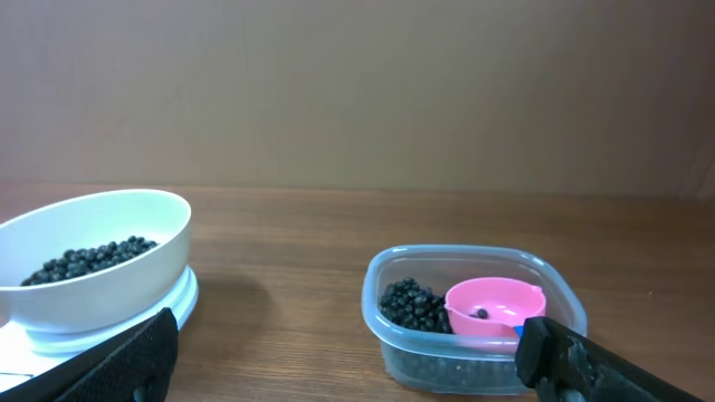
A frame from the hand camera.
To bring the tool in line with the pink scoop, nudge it right.
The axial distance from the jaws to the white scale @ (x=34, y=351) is 14 cm.
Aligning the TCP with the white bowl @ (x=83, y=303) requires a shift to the left.
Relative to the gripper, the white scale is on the left.
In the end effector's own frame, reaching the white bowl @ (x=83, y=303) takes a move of 20 cm left, 11 cm down and 13 cm forward.
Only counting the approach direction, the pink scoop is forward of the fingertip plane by 17 cm.
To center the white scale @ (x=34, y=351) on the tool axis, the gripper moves 26 cm left and 16 cm down.
